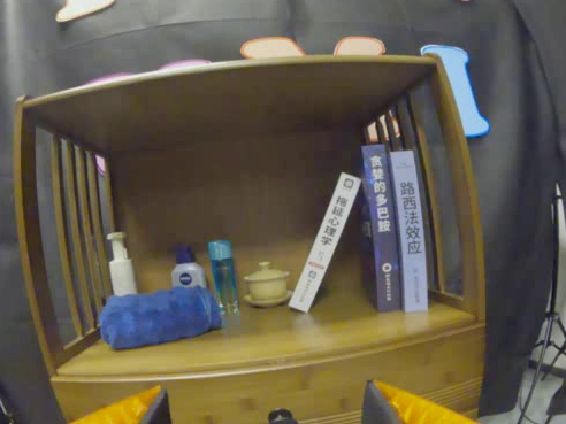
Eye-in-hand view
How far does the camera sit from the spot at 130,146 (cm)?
That's 66.8 centimeters.
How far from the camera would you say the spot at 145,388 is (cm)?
Close to 35.8 centimeters.
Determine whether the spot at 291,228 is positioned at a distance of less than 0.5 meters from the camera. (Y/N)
N
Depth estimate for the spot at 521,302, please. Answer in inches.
It's 36.7 inches away.
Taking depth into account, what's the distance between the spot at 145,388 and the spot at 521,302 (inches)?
They're about 41.2 inches apart.
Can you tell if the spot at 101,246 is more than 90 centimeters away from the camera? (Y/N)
N
